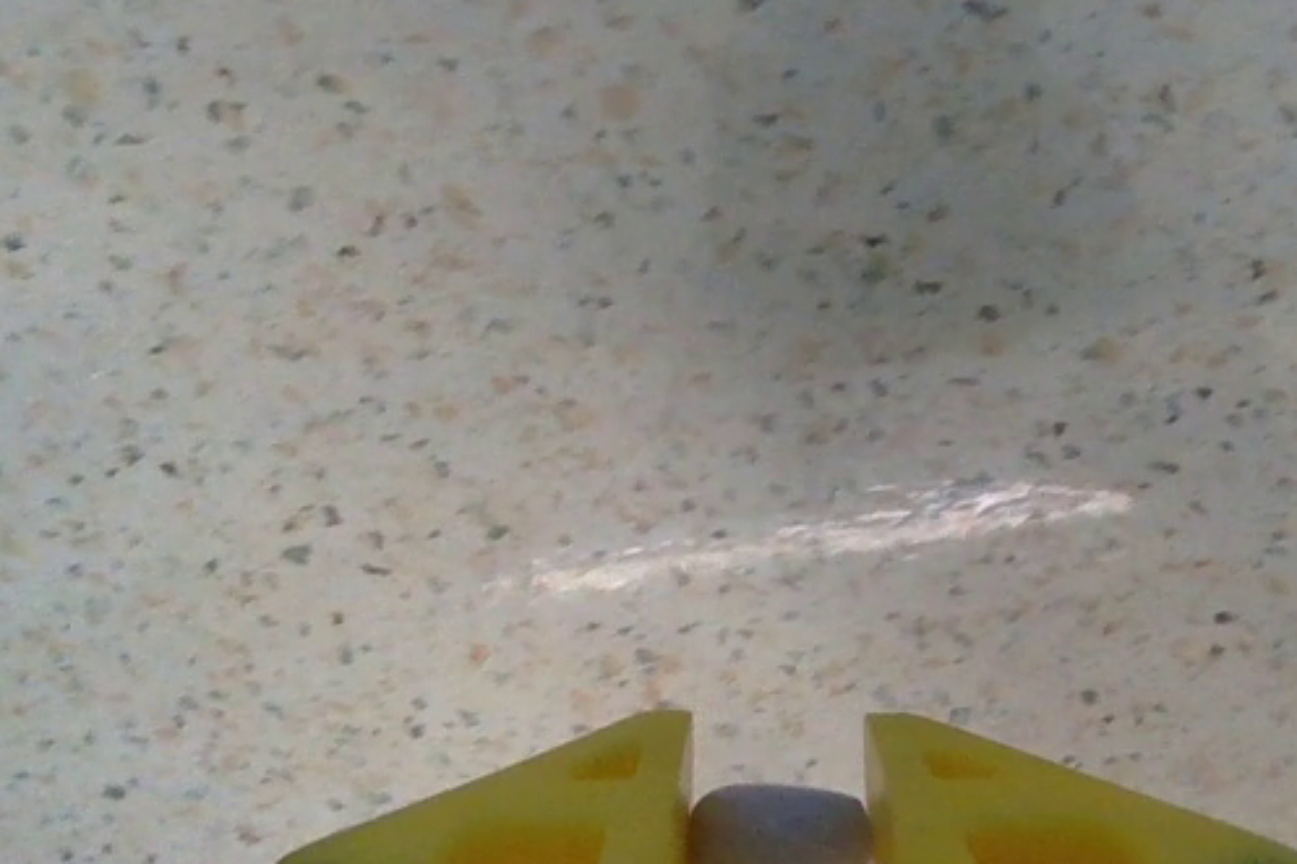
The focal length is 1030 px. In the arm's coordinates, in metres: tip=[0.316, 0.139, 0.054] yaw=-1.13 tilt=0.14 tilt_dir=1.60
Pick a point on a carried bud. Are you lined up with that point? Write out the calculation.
Carried bud: pixel (768, 857)
Going straight down, the gripper lands at: (781, 763)
Offset right in the image ≈ -0.001 m
Offset up in the image ≈ -0.004 m
Image right, in the arm's axes = (cos(yaw), sin(yaw)) = (cos(-1.13), sin(-1.13)) = (0.427, -0.904)
Image up, in the arm's axes = (-sin(yaw), cos(yaw)) = (0.904, 0.427)
Move = offset right × image right + offset up × image up = -0.001 × (0.427, -0.904) + (-0.004) × (0.904, 0.427) = (-0.004, -0.001) m
New position = tip + move = (0.316, 0.139) + (-0.004, -0.001) = (0.312, 0.138) m
Distance to move = √((-0.004)² + (-0.001)²) = 0.004 m
Lined up (within 0.02 m)? 0.004 < 0.02, so yes
